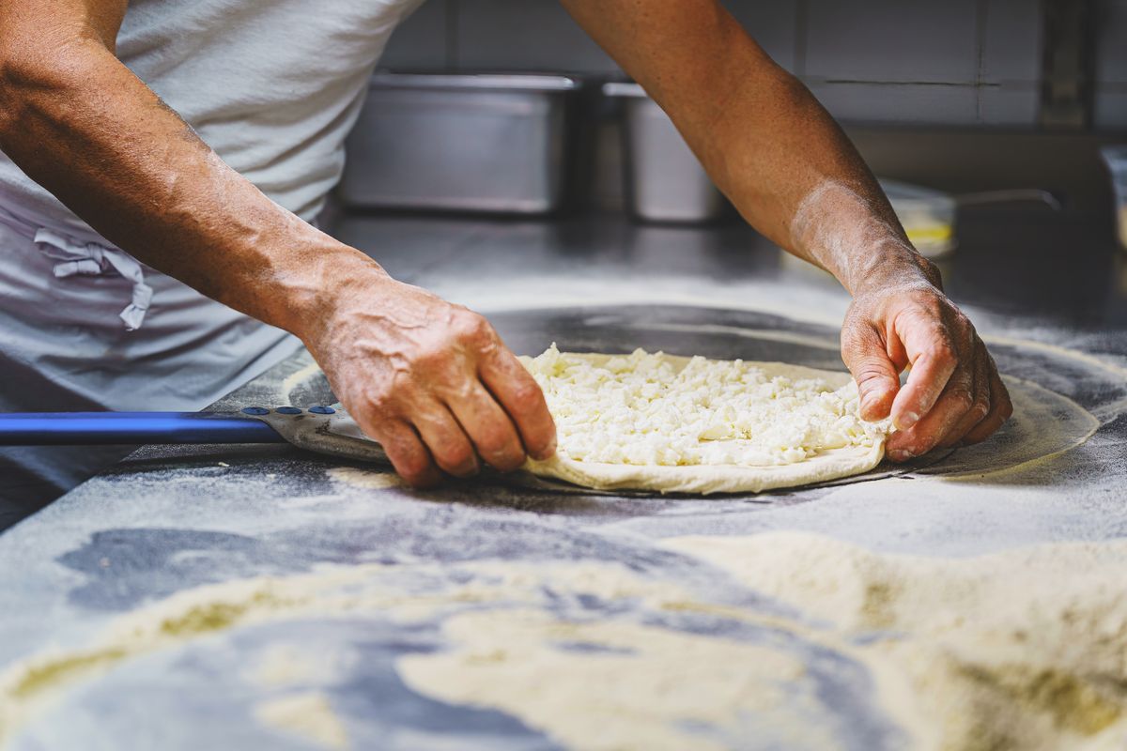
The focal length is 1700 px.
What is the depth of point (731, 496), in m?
1.110
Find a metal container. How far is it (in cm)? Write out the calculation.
Location: (462, 143)
Opposite edges: (347, 152), (568, 136)
Size in the image = √((568 − 347)² + (152 − 136)²) = 222 px
Real size ≈ 27.8 cm
Depth = focal length × real size ÷ size in the image = 1700 × 27.8 ÷ 222 = 212.9 cm
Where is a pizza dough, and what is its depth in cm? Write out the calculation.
Location: (700, 422)
Opposite edges: (551, 412), (886, 433)
Size in the image = √((886 − 551)² + (433 − 412)²) = 336 px
Real size ≈ 23.6 cm
Depth = focal length × real size ÷ size in the image = 1700 × 23.6 ÷ 336 = 119.4 cm
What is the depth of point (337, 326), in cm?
110.0
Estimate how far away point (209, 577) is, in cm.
96.5
